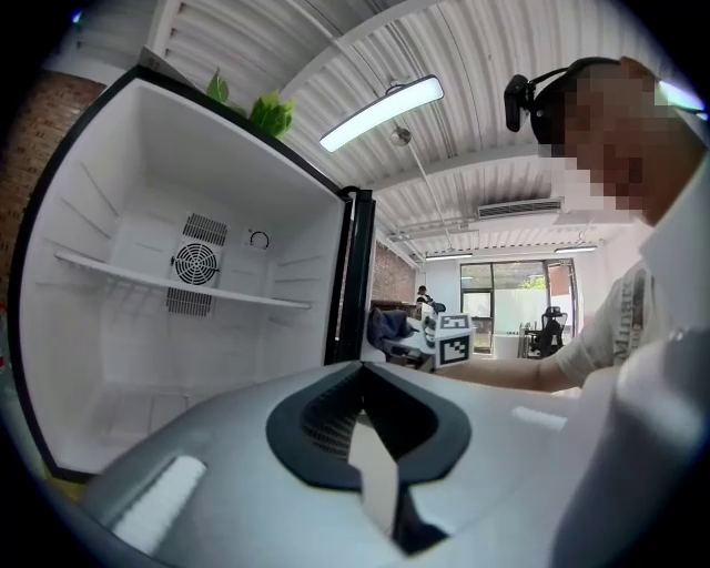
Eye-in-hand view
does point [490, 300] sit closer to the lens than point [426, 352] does Nope
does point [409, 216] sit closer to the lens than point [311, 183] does Nope
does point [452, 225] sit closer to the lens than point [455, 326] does Nope
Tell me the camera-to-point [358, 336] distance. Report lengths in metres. 0.258 m
